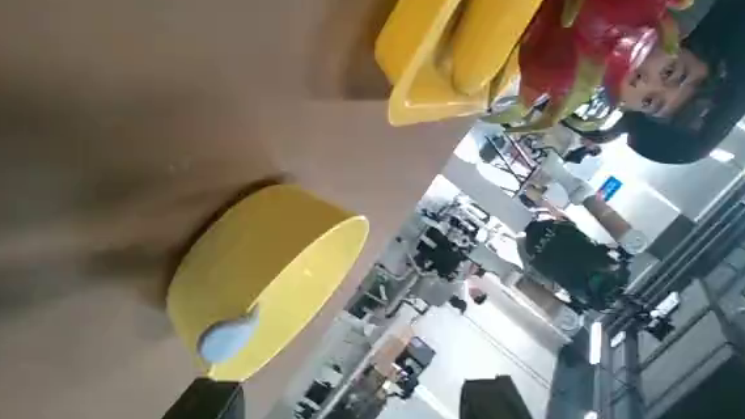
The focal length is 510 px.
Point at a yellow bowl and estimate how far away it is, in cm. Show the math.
Position in the image: (278, 253)
Edge pixels: (187, 346), (330, 204)
Apparent size = √((330 - 187)² + (346 - 204)²) = 202 px
Real size ≈ 9.6 cm
Depth = focal length × real size / apparent size = 510 × 9.6 / 202 = 24.2 cm
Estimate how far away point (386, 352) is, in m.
2.663
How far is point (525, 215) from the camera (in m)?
2.211
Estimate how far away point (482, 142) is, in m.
5.380
